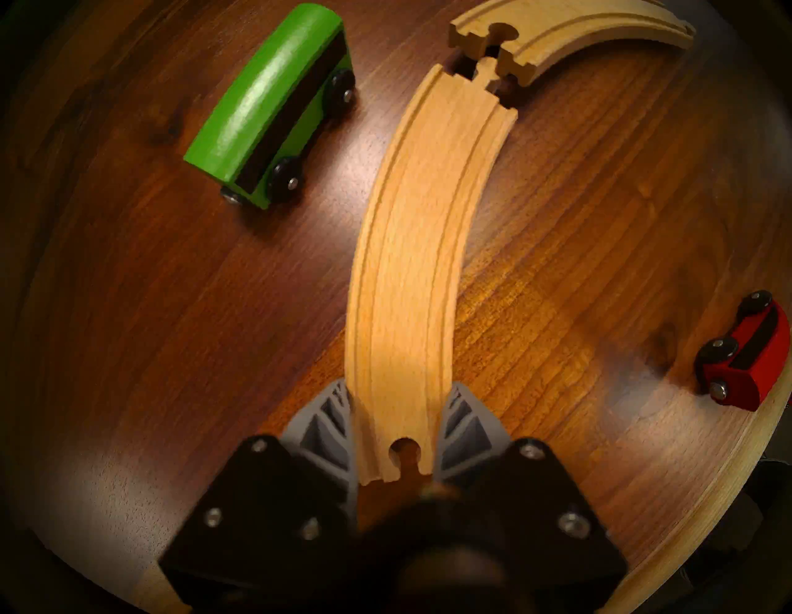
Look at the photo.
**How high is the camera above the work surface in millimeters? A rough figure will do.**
122 mm.

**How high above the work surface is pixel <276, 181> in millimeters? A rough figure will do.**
16 mm.

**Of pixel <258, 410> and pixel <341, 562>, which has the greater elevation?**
Pixel <341, 562>.

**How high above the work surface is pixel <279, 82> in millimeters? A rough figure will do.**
35 mm.

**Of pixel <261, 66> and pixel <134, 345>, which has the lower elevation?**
Pixel <134, 345>.

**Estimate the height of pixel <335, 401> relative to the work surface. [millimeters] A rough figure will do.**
22 mm.

